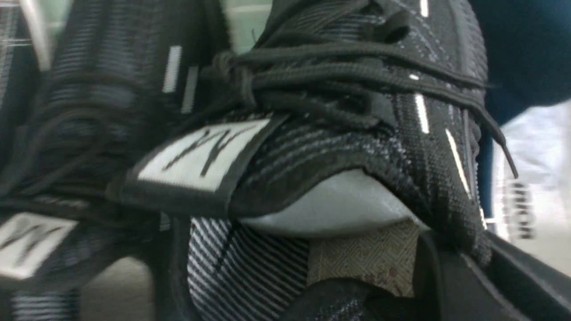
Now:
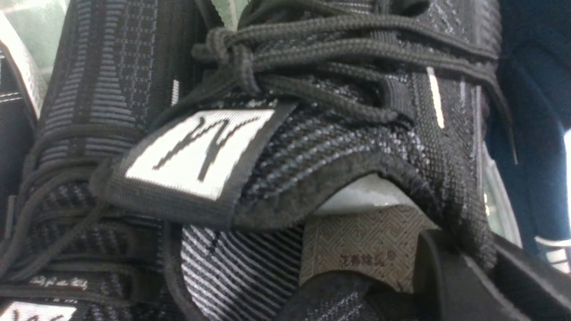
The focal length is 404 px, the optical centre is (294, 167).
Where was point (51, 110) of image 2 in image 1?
[61, 57]
